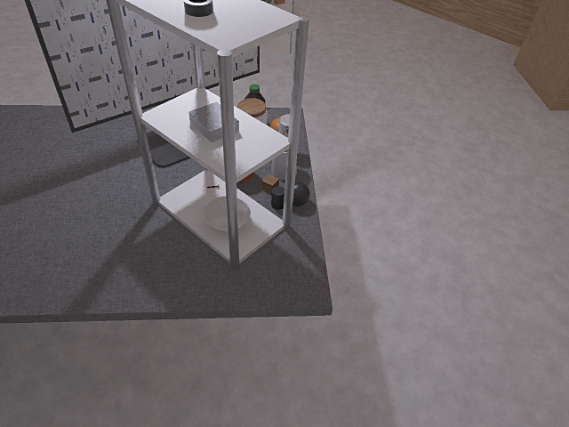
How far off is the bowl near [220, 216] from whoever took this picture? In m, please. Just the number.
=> 1.15
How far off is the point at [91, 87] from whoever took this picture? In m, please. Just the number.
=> 1.09
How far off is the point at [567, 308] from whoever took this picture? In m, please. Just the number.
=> 1.78
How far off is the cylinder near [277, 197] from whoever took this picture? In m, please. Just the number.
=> 1.16
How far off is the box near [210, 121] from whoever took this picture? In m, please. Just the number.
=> 0.94
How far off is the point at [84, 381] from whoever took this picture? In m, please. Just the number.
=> 1.49
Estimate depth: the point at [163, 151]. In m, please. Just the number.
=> 1.32
